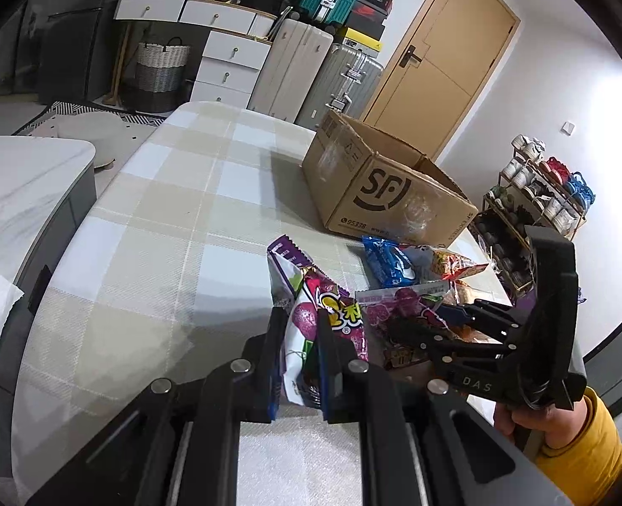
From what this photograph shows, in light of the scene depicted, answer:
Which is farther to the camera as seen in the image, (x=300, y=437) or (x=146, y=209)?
(x=146, y=209)

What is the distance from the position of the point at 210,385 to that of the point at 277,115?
1.574 m

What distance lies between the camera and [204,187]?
10.06 inches

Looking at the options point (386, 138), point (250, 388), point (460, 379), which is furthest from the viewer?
point (386, 138)

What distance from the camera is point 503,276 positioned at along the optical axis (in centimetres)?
136.1

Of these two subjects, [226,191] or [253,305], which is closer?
[253,305]

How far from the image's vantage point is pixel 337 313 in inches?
5.01

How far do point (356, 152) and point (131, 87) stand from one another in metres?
1.730

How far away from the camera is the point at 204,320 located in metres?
0.163

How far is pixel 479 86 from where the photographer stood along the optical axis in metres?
1.759

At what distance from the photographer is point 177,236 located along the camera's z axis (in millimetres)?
198

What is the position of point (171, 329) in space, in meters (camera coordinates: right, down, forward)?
(-0.091, 0.050, 0.147)

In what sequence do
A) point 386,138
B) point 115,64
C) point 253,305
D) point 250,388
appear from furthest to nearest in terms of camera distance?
1. point 115,64
2. point 386,138
3. point 253,305
4. point 250,388

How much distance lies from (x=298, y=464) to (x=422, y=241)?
0.301 metres

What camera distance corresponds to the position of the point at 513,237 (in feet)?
4.703

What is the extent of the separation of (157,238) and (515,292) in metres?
1.817

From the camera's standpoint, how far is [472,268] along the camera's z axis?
0.260 metres

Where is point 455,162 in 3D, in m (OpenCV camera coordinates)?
(1.463, -0.893, 2.211)

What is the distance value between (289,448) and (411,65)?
2.394 meters

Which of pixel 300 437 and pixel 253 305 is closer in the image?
pixel 300 437

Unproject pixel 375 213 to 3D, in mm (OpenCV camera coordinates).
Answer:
(73, -44, 285)

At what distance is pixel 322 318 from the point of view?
4.24 inches

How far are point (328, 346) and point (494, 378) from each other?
12.0 cm
